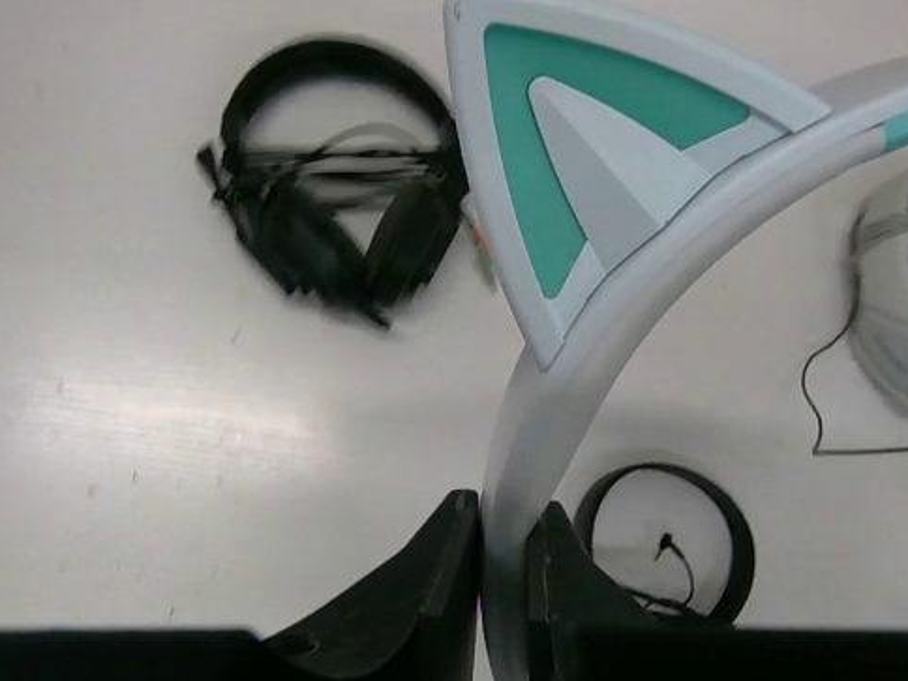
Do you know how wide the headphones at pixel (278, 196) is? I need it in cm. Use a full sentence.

The span of the headphones at pixel (278, 196) from edge to edge is 16.5 centimetres.

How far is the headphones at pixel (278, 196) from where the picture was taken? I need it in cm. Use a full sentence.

The distance between the camera and the headphones at pixel (278, 196) comes out to 44.8 centimetres.

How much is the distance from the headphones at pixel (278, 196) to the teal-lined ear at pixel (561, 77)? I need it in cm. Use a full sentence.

The direct distance between the headphones at pixel (278, 196) and the teal-lined ear at pixel (561, 77) works out to 39.5 centimetres.

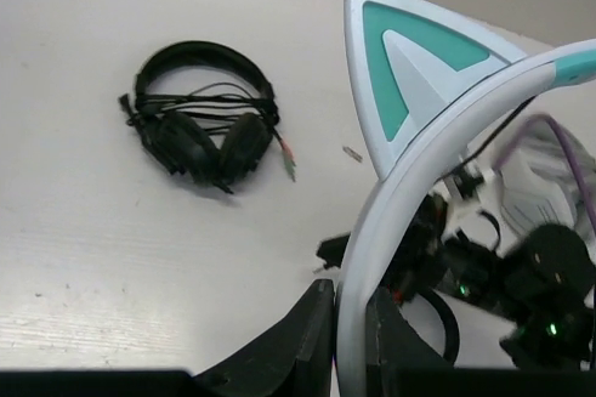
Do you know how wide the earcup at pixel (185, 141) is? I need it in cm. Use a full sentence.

The span of the earcup at pixel (185, 141) from edge to edge is 4.3 centimetres.

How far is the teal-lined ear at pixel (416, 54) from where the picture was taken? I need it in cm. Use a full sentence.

The distance between the camera and the teal-lined ear at pixel (416, 54) comes out to 12.5 centimetres.

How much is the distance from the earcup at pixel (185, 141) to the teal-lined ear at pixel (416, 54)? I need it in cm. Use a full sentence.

The direct distance between the earcup at pixel (185, 141) and the teal-lined ear at pixel (416, 54) works out to 43.0 centimetres.

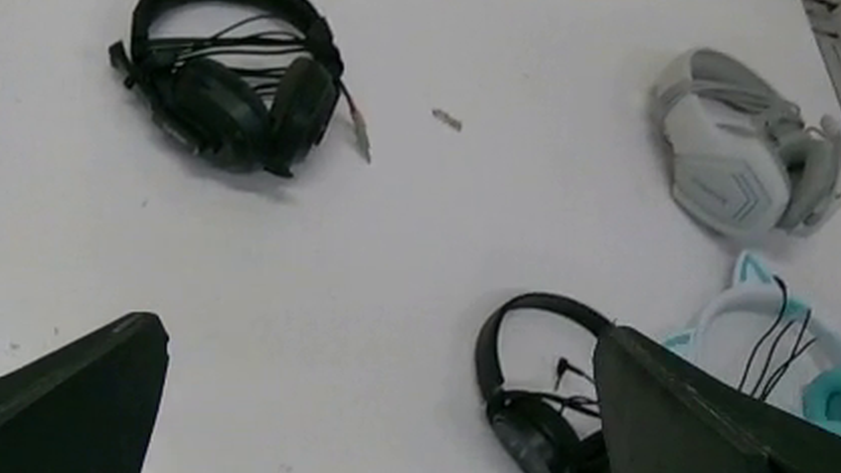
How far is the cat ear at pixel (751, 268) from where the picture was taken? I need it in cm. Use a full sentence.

The distance between the camera and the cat ear at pixel (751, 268) comes out to 77.4 centimetres.

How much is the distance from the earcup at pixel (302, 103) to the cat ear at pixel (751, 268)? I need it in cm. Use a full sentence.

The direct distance between the earcup at pixel (302, 103) and the cat ear at pixel (751, 268) works out to 47.8 centimetres.

